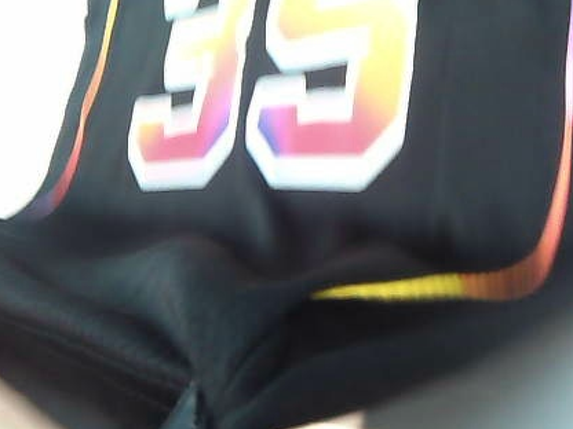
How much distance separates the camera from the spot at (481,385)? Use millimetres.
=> 245 mm
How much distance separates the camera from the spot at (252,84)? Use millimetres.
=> 362 mm
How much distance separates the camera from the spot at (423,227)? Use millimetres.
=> 262 mm
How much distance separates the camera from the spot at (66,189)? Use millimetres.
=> 480 mm
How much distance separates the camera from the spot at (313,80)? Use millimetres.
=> 331 mm
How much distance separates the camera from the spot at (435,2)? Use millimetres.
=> 290 mm
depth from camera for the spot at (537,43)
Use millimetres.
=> 254 mm
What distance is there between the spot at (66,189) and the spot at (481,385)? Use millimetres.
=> 348 mm
